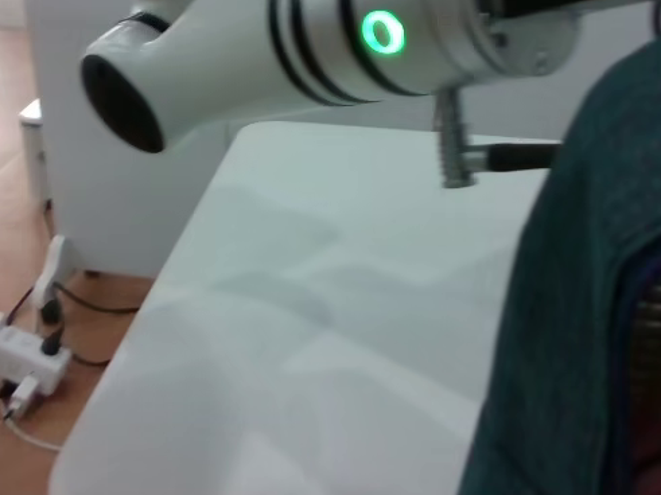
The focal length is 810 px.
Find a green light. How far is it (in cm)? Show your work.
Pixel: (384, 34)
Edge pixels: (383, 11), (383, 54)
Size in the image = 54 - 11 = 43 px
Actual size: about 1.5 cm
Depth = focal length * actual size / size in the image = 810 * 1.5 / 43 = 28.3 cm
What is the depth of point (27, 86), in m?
2.563
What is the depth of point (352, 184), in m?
0.531
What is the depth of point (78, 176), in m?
1.549
